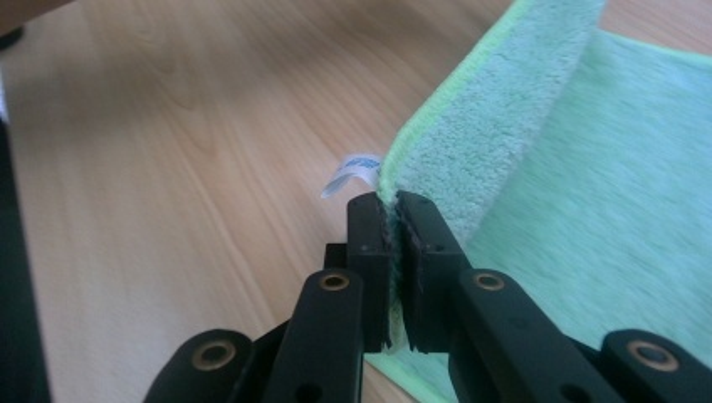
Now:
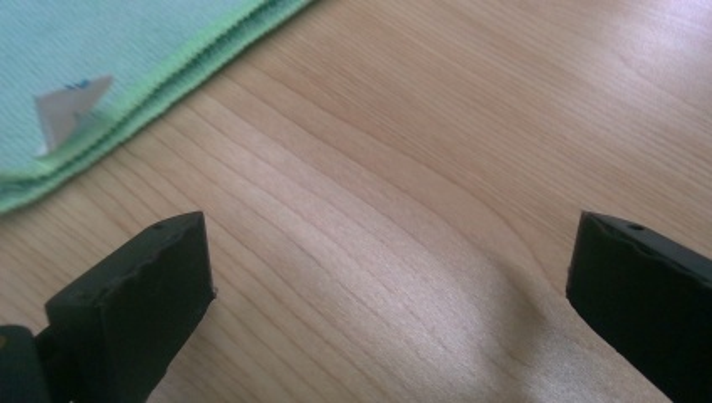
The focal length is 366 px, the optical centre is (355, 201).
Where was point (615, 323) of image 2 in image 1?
on the gripper
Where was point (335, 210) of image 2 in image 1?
out of view
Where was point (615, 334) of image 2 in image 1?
on the gripper
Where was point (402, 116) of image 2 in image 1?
out of view
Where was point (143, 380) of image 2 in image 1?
on the gripper
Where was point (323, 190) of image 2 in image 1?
out of view
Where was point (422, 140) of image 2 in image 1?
out of view
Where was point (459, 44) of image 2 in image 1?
out of view
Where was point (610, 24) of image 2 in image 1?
out of view
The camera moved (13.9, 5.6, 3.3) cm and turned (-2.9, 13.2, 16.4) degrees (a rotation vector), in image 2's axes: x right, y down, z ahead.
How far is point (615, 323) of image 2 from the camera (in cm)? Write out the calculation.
In image 1: it moves with the camera, so can't triangulate
Depth ≈ 7.4 cm
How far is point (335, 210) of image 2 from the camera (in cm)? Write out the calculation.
In image 1: out of view, so can't triangulate
Depth ≈ 12.1 cm
